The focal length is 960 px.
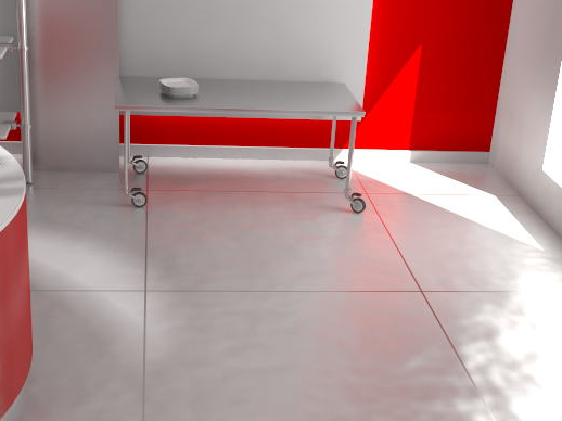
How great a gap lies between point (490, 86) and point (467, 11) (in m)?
0.60

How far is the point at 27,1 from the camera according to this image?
6224 mm

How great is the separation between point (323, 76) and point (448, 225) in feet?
4.56

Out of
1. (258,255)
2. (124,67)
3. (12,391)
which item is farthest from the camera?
(124,67)

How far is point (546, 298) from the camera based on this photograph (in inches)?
208

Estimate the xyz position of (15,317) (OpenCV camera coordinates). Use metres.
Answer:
(-1.05, 0.42, 3.80)

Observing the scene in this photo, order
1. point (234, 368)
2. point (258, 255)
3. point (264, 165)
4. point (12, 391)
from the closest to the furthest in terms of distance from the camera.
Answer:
1. point (12, 391)
2. point (234, 368)
3. point (258, 255)
4. point (264, 165)

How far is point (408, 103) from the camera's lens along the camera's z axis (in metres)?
7.19

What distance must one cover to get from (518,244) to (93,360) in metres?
2.86

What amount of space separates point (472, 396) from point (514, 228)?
84.6 inches

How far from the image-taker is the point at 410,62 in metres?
7.07

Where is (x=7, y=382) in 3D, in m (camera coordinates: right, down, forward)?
(-1.08, 0.68, 3.77)

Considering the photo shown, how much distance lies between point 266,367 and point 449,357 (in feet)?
2.95

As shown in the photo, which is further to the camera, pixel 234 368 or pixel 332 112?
pixel 332 112

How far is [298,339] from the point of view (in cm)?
469

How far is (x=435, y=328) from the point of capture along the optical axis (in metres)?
4.89

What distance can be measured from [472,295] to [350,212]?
128cm

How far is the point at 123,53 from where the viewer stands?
6494 millimetres

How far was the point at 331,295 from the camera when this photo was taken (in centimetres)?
515

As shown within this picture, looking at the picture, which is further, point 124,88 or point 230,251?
point 124,88

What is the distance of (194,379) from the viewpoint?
4292 millimetres

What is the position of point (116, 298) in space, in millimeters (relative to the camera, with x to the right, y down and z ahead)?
(-850, 458, 4962)

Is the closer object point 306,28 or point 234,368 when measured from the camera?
point 234,368
